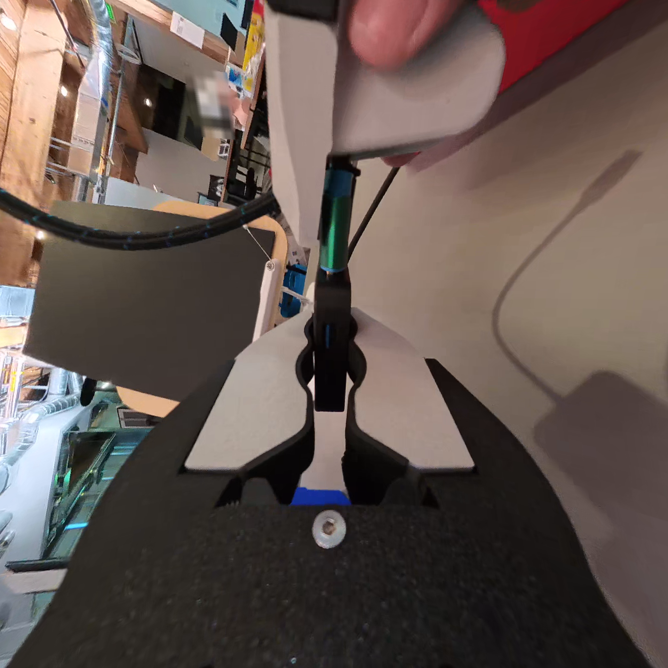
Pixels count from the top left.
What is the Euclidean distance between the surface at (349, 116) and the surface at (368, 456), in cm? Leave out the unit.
9

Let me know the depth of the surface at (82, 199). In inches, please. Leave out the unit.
168

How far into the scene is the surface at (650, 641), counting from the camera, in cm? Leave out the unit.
13

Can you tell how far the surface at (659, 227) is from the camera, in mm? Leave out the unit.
152

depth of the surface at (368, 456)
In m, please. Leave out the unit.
0.07

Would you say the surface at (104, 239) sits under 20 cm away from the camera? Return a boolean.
true

